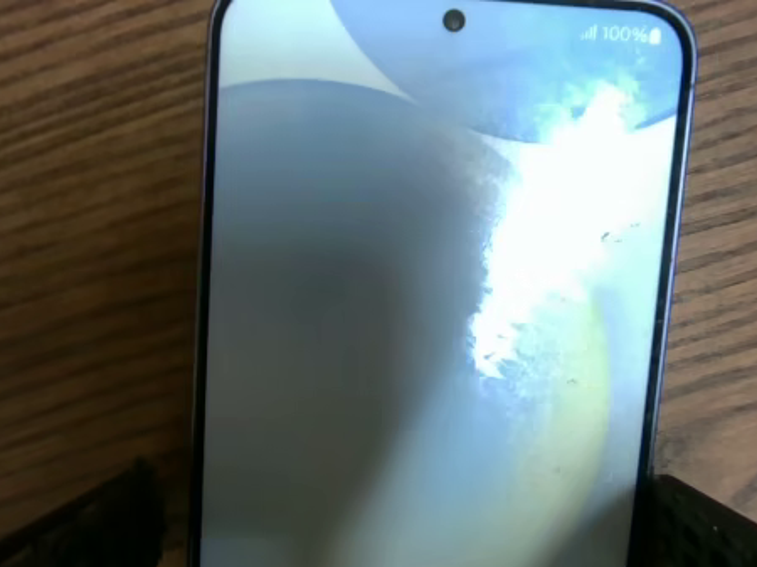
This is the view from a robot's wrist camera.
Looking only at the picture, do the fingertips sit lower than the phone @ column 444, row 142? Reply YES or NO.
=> YES
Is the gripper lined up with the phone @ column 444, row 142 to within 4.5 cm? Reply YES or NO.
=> NO
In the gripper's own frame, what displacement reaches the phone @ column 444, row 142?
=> right: 0.8 cm, up: 5.8 cm, forward: 1.5 cm
